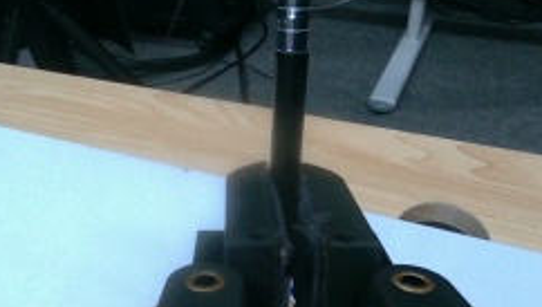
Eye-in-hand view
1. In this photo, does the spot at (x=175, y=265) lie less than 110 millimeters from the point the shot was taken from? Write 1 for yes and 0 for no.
0
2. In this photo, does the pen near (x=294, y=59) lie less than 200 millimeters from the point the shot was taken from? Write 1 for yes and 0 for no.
1
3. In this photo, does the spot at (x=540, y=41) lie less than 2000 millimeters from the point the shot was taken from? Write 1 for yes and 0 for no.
1
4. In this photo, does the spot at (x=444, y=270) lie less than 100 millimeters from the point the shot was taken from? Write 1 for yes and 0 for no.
0
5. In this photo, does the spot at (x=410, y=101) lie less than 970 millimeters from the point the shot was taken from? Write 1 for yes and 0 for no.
0
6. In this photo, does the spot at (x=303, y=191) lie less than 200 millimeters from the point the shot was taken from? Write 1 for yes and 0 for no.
1
